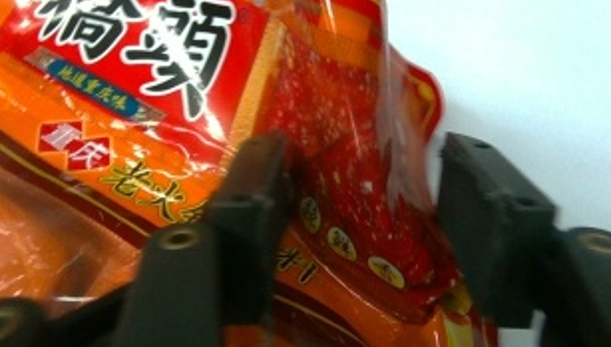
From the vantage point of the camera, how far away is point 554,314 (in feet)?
0.218

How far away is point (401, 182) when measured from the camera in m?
0.088

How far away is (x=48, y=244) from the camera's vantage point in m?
0.112

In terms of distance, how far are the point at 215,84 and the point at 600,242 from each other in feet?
0.301

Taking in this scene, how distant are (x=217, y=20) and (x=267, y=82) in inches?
1.12

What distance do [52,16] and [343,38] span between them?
0.096 meters

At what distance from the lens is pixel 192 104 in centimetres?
11.5

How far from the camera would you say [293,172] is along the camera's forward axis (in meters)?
0.090

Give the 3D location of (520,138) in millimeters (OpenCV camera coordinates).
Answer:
(61, -10, 119)

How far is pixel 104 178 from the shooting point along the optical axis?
0.360ft

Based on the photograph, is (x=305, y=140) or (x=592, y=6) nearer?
(x=305, y=140)

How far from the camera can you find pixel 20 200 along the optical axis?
0.376 ft

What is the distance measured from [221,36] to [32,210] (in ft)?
0.219

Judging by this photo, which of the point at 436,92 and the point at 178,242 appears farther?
the point at 436,92

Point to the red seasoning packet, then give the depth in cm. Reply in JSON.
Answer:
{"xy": [198, 60], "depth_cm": 11.7}

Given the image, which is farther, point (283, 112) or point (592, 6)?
point (592, 6)

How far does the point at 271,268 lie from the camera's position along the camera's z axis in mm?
76

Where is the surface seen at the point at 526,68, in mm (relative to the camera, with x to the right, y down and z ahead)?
(68, -32, 129)
